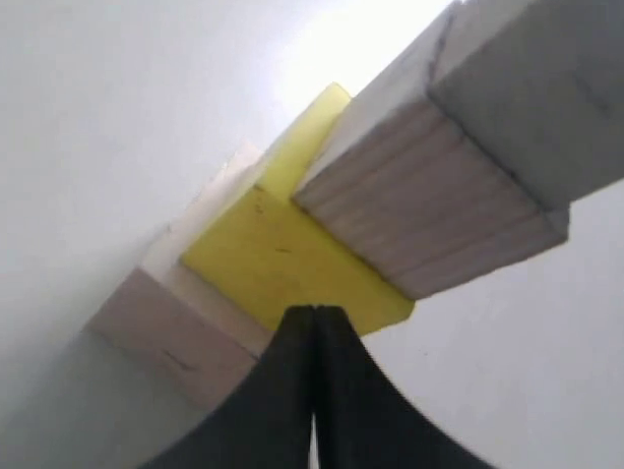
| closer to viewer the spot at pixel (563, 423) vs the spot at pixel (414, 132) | The spot at pixel (414, 132) |
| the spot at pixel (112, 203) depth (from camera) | 10.0 in |
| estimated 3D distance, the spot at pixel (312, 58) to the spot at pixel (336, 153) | 11.2 in |
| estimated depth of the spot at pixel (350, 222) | 5.3 in |
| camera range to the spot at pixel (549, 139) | 3.9 in |
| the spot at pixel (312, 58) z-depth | 15.2 in |
